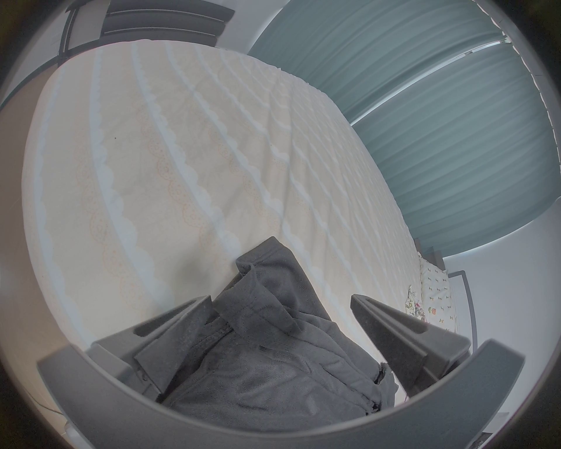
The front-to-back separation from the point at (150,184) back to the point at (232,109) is 103 mm.
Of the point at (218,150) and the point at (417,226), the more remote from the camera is the point at (417,226).
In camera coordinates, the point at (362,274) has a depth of 292 mm.
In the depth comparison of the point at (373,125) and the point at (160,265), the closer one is the point at (160,265).
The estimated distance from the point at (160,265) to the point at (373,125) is 1655 mm.
